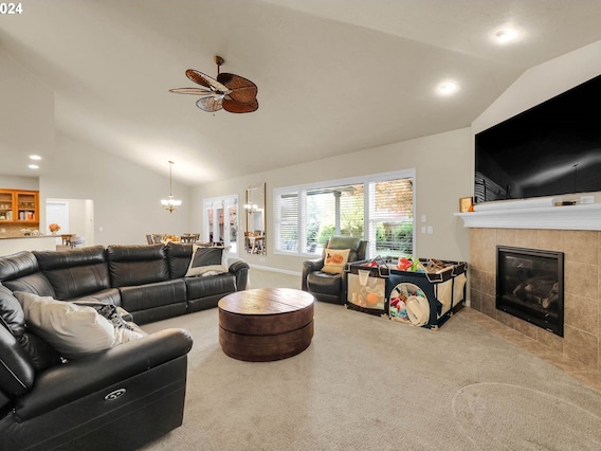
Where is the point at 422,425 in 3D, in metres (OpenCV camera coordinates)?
(0.76, 1.24, 1.72)

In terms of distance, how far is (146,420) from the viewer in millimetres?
1577

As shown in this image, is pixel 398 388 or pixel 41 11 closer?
pixel 398 388

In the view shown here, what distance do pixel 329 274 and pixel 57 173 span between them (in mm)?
8856

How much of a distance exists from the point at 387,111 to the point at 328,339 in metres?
3.23

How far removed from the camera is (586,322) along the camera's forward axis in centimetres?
238

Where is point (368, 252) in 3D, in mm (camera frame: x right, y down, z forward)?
(1336, 524, 5431)

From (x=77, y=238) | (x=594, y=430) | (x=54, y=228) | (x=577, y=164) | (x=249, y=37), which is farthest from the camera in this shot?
(x=77, y=238)

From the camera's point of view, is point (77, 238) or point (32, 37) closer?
point (32, 37)

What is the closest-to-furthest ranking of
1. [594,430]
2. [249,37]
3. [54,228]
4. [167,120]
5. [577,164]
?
[594,430] → [577,164] → [249,37] → [167,120] → [54,228]

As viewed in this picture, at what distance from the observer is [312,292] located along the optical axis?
449 cm

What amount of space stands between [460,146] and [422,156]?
592mm

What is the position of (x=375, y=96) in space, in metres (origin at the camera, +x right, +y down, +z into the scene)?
(1.03, -1.76, 3.82)

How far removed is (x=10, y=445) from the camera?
1.20 m

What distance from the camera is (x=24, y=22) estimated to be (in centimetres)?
388

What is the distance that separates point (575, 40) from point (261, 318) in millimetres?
3758

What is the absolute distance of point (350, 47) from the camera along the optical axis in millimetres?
2986

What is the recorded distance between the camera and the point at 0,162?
6.55 m

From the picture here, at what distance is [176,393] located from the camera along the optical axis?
1.68 meters

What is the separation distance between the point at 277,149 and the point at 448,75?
3.71 m

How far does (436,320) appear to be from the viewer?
3.22 meters

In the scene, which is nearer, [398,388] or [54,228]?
[398,388]

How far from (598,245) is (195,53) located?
15.7ft
